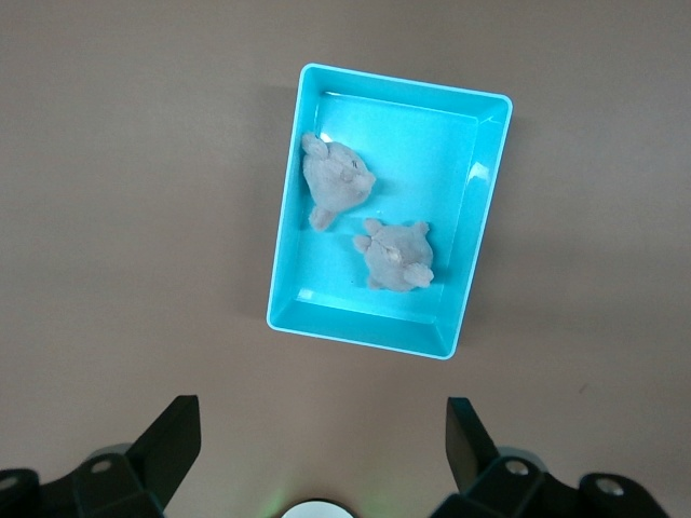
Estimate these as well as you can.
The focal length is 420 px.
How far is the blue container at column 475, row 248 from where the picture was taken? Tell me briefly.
About 50.9 centimetres.
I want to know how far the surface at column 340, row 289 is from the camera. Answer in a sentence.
The camera is 62.7 centimetres from the surface at column 340, row 289.
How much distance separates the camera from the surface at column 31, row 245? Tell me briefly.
About 63.1 centimetres from the camera.
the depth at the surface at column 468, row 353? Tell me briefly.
63.9 centimetres from the camera.
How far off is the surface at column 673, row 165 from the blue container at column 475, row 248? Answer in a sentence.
The distance is about 32.0 centimetres.
